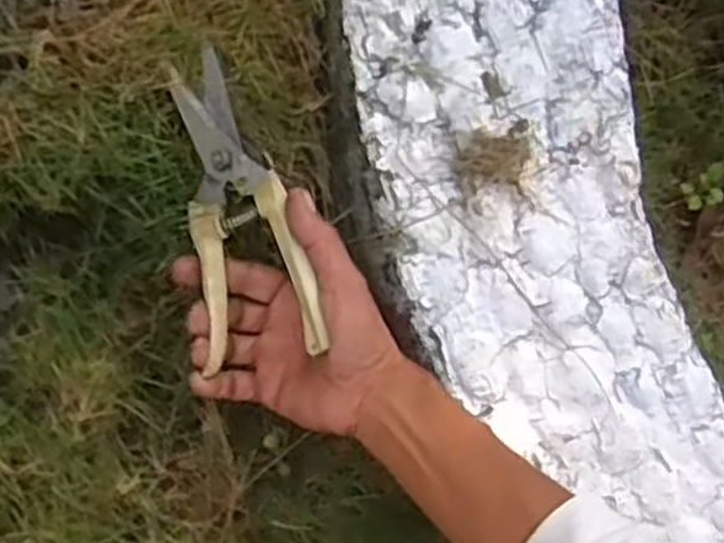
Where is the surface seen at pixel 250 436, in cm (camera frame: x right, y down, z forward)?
(-7.1, 10.7, 56.3)

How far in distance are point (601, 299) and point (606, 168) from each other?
76mm

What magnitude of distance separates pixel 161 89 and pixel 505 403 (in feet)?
0.854

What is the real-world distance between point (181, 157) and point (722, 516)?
0.397m

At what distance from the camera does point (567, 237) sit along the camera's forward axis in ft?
1.658

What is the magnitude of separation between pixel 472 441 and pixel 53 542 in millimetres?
247

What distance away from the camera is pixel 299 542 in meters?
0.565

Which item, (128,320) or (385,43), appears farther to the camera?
(128,320)

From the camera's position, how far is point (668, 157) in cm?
71.6

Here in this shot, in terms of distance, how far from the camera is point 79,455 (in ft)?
1.684

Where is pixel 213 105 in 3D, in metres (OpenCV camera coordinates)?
(-0.080, -0.090, 0.507)

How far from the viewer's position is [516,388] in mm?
496

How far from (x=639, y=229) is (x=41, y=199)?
1.124 ft

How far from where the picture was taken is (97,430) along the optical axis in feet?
1.720

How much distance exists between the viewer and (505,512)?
0.411m

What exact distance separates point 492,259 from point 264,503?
21.9cm

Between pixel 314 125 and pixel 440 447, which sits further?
pixel 314 125

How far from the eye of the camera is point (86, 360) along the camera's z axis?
0.540 metres

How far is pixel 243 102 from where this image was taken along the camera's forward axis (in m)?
0.510

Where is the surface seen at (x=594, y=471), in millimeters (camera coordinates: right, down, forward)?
(139, 120, 504)
